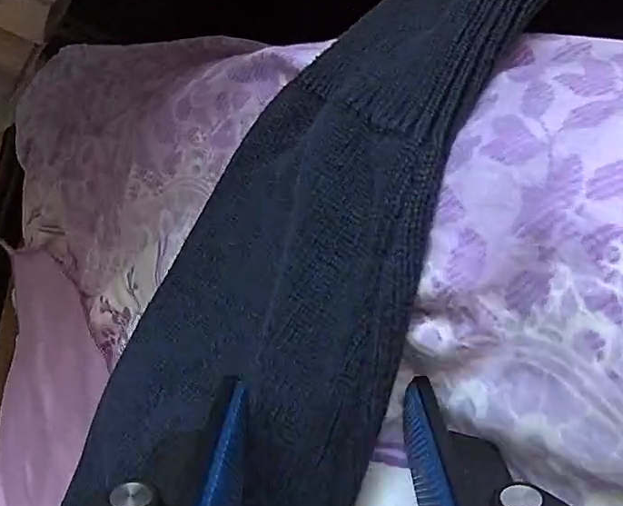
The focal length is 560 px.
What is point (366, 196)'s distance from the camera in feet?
0.373

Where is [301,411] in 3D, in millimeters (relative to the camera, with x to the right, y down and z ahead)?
(-2, 32, 110)

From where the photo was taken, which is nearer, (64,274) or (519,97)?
(519,97)

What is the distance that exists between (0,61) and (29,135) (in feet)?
0.865

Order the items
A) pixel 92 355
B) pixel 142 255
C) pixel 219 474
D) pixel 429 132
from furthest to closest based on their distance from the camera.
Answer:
pixel 92 355
pixel 142 255
pixel 429 132
pixel 219 474

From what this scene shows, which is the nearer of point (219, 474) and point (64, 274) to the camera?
point (219, 474)

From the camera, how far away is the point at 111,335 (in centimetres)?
24.6

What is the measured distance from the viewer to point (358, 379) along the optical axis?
10.6cm

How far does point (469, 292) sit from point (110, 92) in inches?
10.24

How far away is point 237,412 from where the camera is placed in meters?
0.103

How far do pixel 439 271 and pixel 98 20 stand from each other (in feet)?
0.963

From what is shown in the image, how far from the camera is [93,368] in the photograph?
260mm

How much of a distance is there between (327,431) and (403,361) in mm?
21

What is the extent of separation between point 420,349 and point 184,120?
14.6cm

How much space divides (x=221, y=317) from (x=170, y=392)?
2.5 cm

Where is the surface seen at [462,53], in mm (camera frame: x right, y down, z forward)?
(32, -42, 109)

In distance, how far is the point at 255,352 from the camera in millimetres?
120

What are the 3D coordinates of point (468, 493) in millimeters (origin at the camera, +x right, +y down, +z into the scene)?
(23, 36, 76)

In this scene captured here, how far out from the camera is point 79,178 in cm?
30.1

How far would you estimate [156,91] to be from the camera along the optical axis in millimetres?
241

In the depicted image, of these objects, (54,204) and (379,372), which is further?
(54,204)

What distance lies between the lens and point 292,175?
0.430 feet

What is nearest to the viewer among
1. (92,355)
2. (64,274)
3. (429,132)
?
(429,132)
